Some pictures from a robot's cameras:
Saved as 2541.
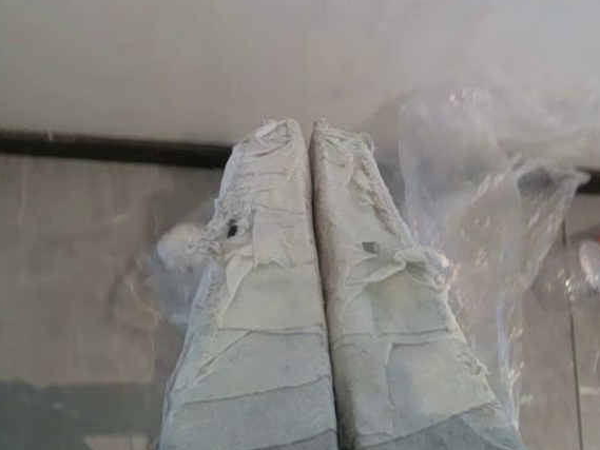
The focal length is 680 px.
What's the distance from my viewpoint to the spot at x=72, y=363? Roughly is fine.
Roughly 713 millimetres from the viewpoint.
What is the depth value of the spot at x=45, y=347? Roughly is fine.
I'd say 717 millimetres.
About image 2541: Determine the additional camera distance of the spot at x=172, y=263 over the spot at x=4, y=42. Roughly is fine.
Something like 154 millimetres.
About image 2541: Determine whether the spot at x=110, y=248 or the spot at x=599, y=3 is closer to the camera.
The spot at x=599, y=3 is closer.
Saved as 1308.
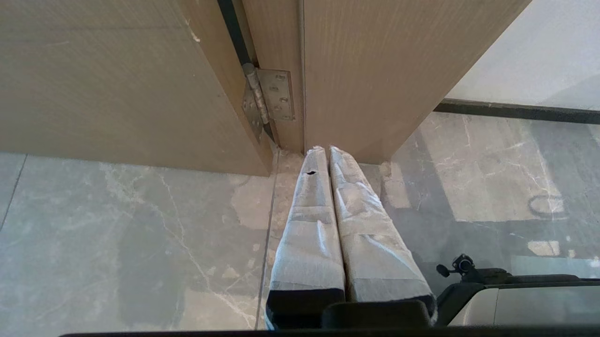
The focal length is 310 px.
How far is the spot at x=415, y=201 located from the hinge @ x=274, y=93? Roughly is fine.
Estimated: 426 millimetres.
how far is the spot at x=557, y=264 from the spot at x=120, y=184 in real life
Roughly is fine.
It comes to 978 millimetres.
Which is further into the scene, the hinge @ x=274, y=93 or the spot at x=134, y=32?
It's the hinge @ x=274, y=93.
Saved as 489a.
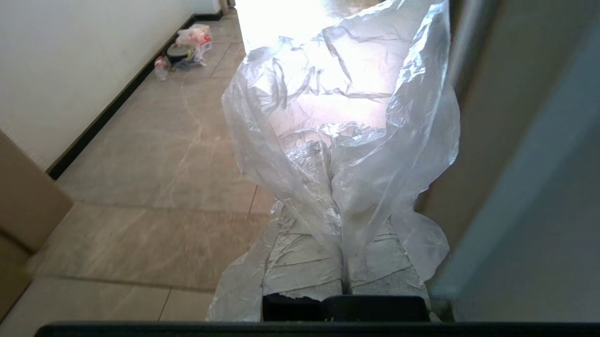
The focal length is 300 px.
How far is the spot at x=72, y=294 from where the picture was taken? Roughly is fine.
Its depth is about 805 millimetres.
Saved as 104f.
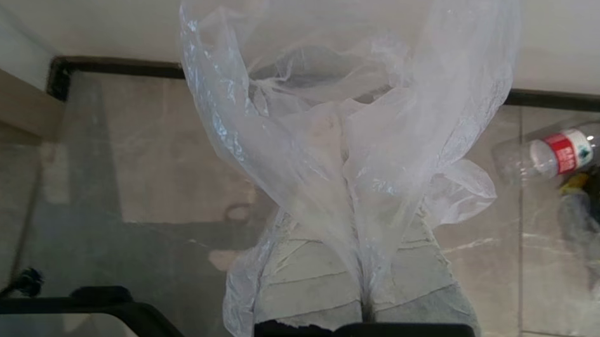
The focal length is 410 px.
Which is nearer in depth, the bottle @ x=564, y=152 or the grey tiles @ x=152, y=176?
Going with the bottle.
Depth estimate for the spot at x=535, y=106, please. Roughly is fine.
Looks like 678 millimetres.
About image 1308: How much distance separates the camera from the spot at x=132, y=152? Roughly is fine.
I'd say 597 millimetres.
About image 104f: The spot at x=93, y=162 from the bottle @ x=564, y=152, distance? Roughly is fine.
About 769 millimetres apart.
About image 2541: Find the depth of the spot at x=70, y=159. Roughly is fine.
I'd estimate 794 millimetres.
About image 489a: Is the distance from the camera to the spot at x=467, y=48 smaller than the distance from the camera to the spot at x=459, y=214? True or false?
true
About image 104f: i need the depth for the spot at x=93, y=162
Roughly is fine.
Estimated at 724 millimetres.
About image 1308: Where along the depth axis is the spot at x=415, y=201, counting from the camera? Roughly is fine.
Around 697 millimetres.
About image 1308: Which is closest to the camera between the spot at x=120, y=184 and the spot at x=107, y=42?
The spot at x=107, y=42 is nearer.
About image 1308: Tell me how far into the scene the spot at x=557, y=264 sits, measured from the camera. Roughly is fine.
It's 653 millimetres away.
